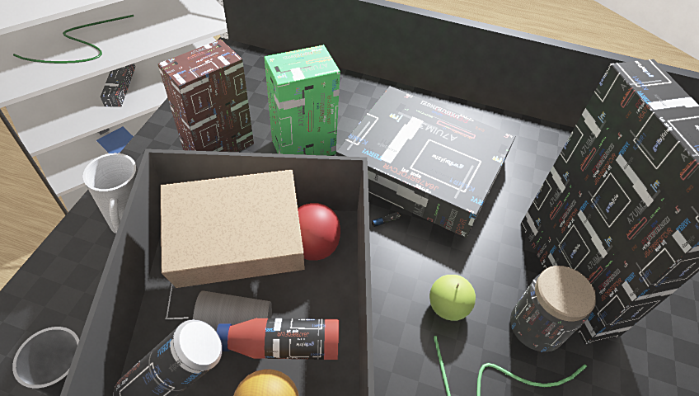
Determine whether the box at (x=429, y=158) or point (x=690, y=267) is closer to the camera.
point (x=690, y=267)
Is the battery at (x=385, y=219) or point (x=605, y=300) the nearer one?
point (x=605, y=300)
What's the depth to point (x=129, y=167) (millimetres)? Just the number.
698
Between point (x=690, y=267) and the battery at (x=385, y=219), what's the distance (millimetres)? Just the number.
386
